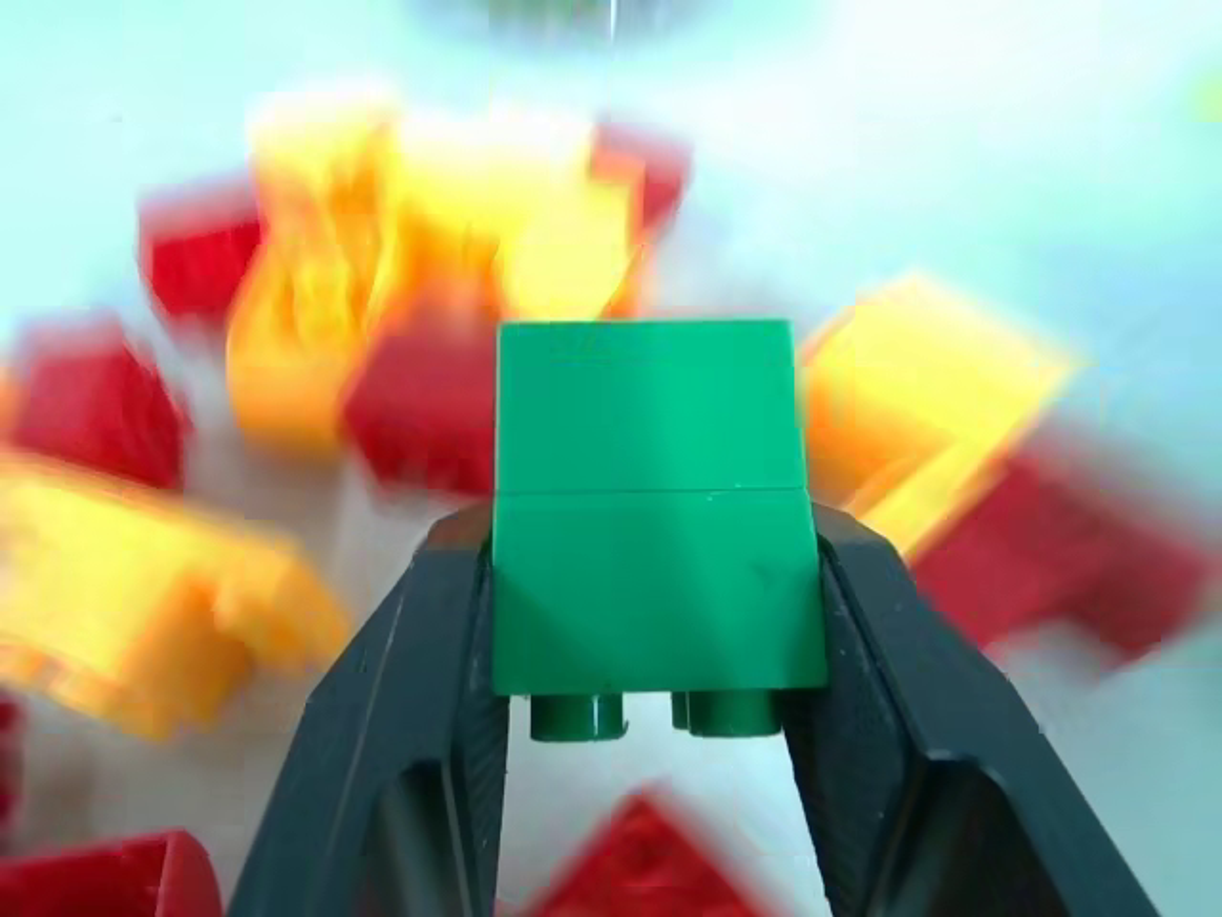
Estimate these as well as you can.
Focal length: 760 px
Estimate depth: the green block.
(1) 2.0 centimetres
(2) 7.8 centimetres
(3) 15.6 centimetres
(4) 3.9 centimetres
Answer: (2)
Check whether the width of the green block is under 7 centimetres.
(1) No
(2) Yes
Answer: (2)
